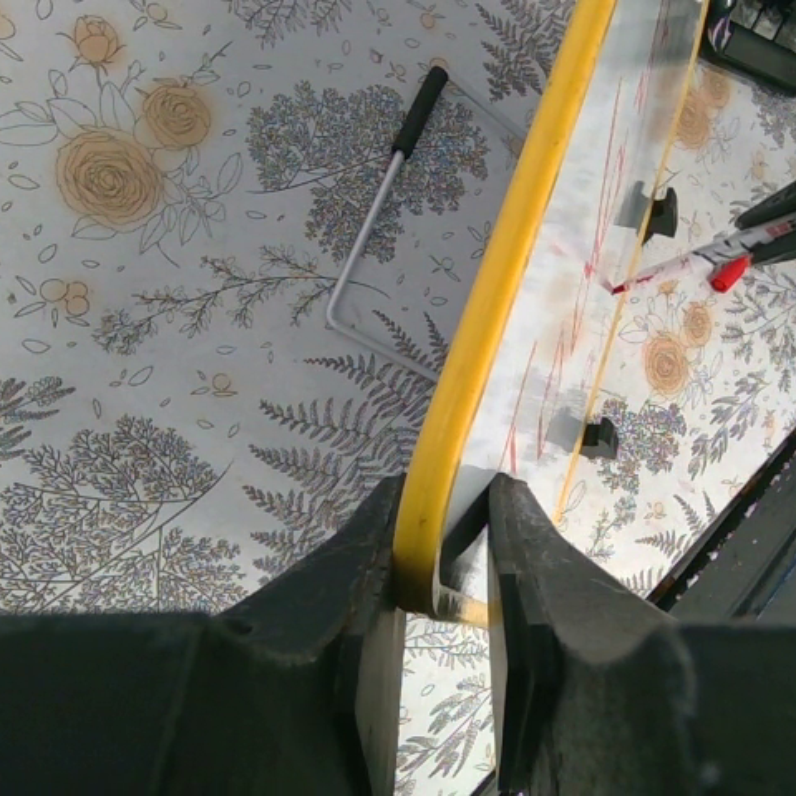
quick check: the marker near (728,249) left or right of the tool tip right
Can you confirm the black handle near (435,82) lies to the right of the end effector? no
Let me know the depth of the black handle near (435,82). 36.6 centimetres
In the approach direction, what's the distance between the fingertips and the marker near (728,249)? 15.6 centimetres
